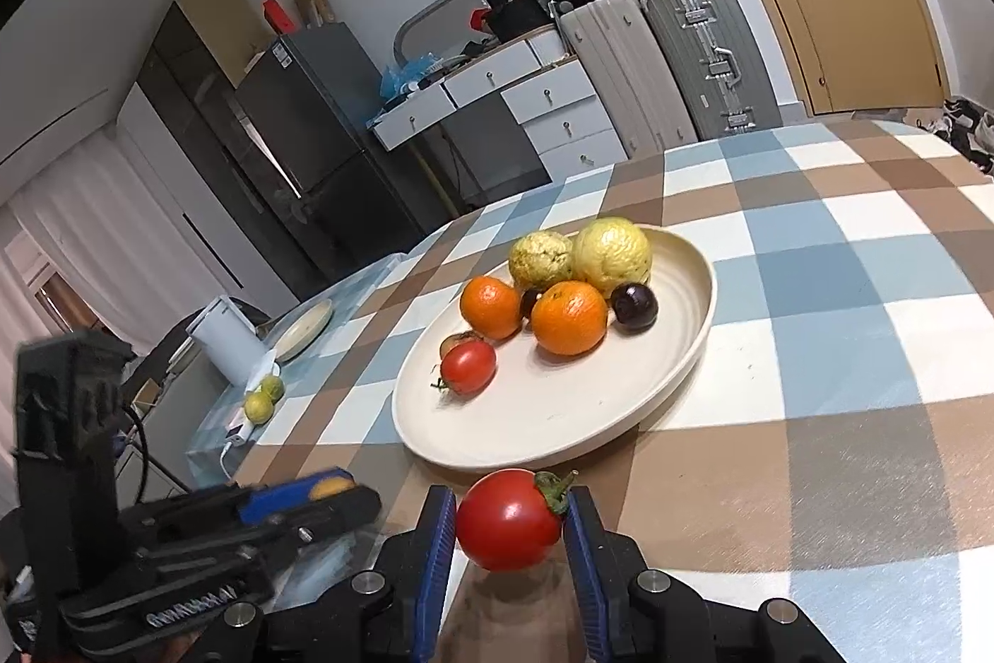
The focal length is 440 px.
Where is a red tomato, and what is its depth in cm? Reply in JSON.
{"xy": [511, 529], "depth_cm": 11.3}
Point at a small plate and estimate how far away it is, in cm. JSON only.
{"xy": [304, 331], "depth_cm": 92.0}
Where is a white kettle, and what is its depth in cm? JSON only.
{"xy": [227, 341], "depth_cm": 96.4}
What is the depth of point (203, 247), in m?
2.65
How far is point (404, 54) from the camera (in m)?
1.69
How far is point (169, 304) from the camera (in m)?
2.54
